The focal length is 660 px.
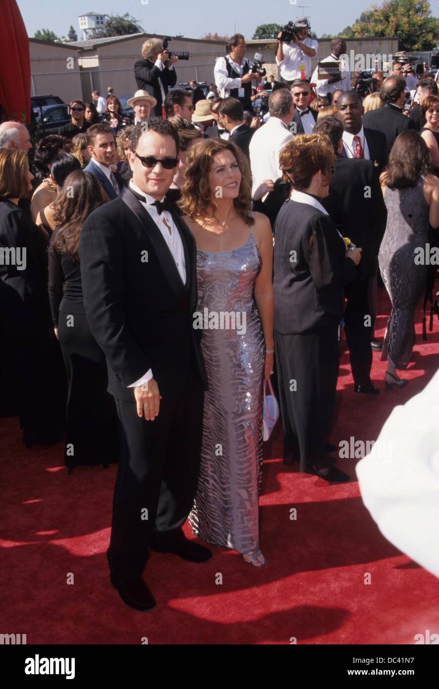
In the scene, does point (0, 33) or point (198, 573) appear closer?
point (198, 573)

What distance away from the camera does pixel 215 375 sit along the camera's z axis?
289 centimetres

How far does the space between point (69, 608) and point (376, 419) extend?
233 centimetres

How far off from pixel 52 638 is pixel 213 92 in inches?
482

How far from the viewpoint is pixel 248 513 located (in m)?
3.00

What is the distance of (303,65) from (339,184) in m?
4.35

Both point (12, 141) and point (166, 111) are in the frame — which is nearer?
point (12, 141)

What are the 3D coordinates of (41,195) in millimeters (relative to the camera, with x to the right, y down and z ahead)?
(-1172, -979, 4309)

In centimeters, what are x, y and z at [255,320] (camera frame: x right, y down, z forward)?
(16, -11, 291)

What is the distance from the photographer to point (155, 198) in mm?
2518

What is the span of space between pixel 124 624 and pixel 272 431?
1863mm

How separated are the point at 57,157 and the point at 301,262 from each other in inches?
74.0

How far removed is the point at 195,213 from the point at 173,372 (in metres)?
0.73

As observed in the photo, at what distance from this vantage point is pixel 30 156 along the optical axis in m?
6.94

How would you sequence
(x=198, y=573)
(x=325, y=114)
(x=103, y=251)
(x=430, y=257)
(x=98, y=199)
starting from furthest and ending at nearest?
(x=325, y=114) → (x=430, y=257) → (x=98, y=199) → (x=198, y=573) → (x=103, y=251)

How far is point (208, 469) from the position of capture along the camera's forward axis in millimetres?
3064

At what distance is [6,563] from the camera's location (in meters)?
3.08

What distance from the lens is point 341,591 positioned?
2783mm

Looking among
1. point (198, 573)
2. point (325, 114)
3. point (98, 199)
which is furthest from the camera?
point (325, 114)

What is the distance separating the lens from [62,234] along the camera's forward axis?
3559mm

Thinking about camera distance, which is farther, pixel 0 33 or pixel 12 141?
pixel 0 33

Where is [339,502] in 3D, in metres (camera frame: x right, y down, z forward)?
(0.63, 0.83, 3.43)

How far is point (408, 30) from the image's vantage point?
2047 inches
